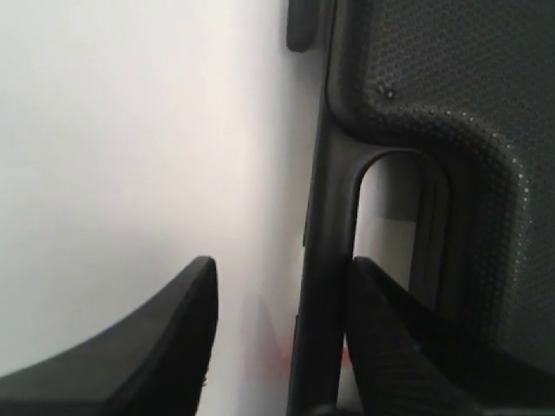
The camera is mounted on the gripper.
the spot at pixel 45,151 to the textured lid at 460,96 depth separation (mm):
61
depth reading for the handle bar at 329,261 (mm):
120
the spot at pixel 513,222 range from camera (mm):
101
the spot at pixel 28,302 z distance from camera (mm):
164
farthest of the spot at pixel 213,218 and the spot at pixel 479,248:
spot at pixel 213,218
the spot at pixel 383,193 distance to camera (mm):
159
